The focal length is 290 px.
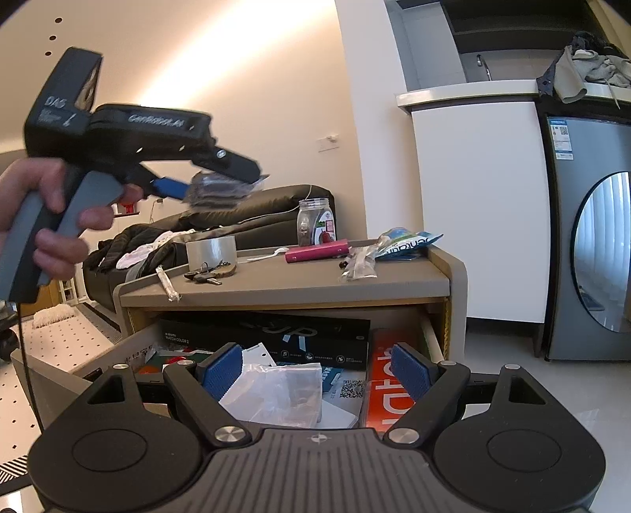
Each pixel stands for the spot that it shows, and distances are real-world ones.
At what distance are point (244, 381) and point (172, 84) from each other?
12.204 feet

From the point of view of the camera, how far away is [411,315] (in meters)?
0.35

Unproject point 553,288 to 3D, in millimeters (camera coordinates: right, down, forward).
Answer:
(779, 28, 729)

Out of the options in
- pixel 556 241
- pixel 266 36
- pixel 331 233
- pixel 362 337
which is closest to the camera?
pixel 362 337

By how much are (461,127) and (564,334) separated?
776 millimetres

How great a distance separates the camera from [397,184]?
1112 mm

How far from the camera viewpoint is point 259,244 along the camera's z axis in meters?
1.18

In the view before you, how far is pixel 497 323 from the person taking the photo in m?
1.15

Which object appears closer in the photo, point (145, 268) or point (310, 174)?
point (145, 268)

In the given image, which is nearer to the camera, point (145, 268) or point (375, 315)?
point (375, 315)

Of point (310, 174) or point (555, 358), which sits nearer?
point (555, 358)

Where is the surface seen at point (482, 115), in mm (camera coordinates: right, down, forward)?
(553, -547, 751)

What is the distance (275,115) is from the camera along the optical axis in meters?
1.94

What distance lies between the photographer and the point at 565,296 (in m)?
0.68

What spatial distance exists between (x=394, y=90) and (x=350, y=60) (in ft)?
0.93

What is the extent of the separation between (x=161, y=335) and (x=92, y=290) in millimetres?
2694

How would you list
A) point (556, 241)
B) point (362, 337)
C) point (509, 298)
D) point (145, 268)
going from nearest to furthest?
point (362, 337) < point (556, 241) < point (509, 298) < point (145, 268)

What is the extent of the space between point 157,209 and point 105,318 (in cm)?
188.5

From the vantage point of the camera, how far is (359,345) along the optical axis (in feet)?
1.03

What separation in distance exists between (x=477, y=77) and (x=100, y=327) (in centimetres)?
277.7

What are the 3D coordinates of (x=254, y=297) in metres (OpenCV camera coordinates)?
(-0.064, 0.018, 0.303)

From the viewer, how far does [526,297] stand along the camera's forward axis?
2.666 feet

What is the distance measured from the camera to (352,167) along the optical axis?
1.72 m
